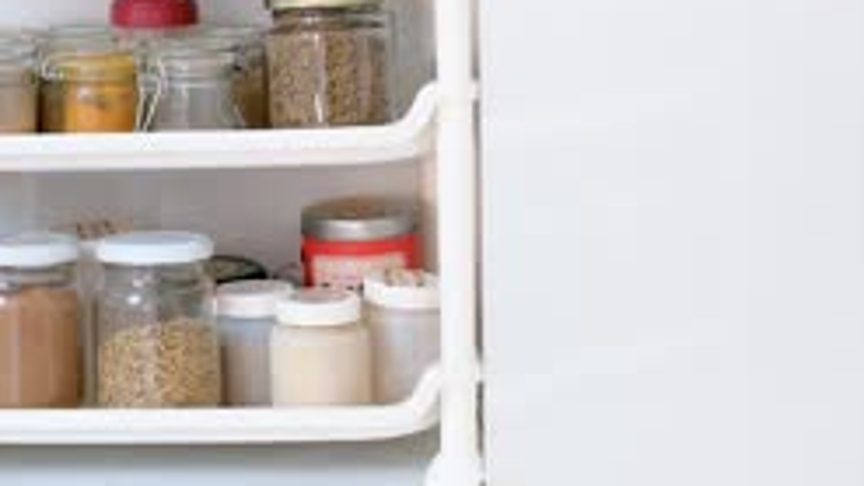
1. Camera distance of the glass jar with metal lid @ <327, 50> in cm? Digits only.
159
2. How far back from the lens is the point at <666, 103> in cm? Digits only.
137
3. Which of the point at <739, 323> and the glass jar @ <155, 323> is at the greater distance from the camera?
glass jar @ <155, 323>
4. If you measured straight from the glass jar with metal lid @ <327, 50> to the jar of grains @ <22, 323> with a ruler, what would you get in cm? Digits only.
23
5. distance from camera to the jar of grains @ <22, 323> in cm? Digits only.
158
6. Which of these two is further from the camera: the point at <767, 187>, the point at <337, 89>?
point at <337, 89>
